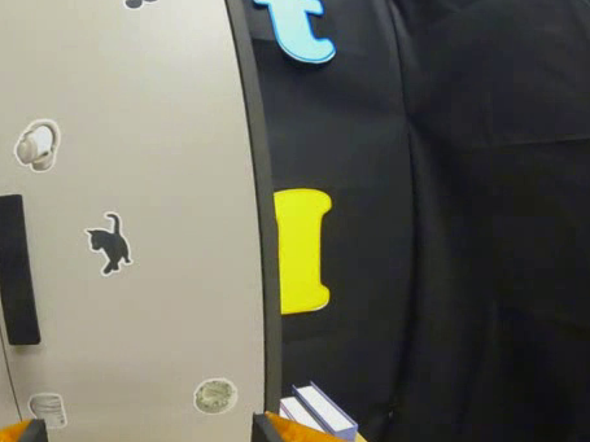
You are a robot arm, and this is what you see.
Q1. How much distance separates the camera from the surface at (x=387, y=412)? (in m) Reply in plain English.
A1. The estimated depth of the surface at (x=387, y=412) from the camera is 0.983 metres.

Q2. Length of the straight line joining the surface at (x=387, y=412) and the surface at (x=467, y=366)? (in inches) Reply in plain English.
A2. Going straight from the surface at (x=387, y=412) to the surface at (x=467, y=366) covers 11.9 inches.

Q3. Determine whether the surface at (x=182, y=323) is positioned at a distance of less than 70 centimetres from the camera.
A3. yes

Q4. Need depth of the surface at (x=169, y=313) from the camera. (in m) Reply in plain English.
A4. In camera coordinates, the surface at (x=169, y=313) has a depth of 0.345 metres.

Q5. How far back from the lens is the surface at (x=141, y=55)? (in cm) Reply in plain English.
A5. The z-distance from the camera to the surface at (x=141, y=55) is 32.9 centimetres.

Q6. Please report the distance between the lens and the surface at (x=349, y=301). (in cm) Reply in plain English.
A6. In camera coordinates, the surface at (x=349, y=301) has a depth of 100.7 centimetres.

